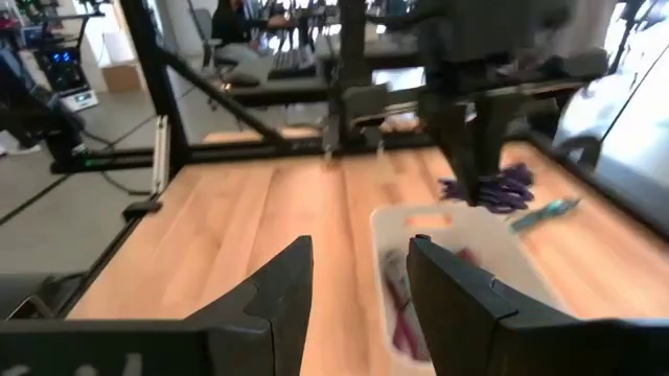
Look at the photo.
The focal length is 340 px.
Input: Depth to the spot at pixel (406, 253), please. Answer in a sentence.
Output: From the viewpoint of this photo, the spot at pixel (406, 253) is 40.7cm away.
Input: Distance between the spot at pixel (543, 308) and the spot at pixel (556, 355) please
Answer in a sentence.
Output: Measured in 3D, the distance from the spot at pixel (543, 308) to the spot at pixel (556, 355) is 1.9cm.
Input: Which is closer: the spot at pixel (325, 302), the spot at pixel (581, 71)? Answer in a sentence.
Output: Between the spot at pixel (325, 302) and the spot at pixel (581, 71), the one more in the foreground is the spot at pixel (581, 71).
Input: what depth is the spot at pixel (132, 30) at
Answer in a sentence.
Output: Along the camera's viewing axis, the spot at pixel (132, 30) is 56.9cm out.
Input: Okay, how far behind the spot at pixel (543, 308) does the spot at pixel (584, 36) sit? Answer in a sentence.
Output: The distance from the camera to the spot at pixel (584, 36) exceeds that to the spot at pixel (543, 308) by 15.9cm.
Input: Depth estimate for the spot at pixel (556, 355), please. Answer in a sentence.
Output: The z-distance from the camera to the spot at pixel (556, 355) is 4.6cm.
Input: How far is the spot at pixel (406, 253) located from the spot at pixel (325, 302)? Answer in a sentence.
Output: Measured point to point, the spot at pixel (406, 253) and the spot at pixel (325, 302) are 11.2cm apart.
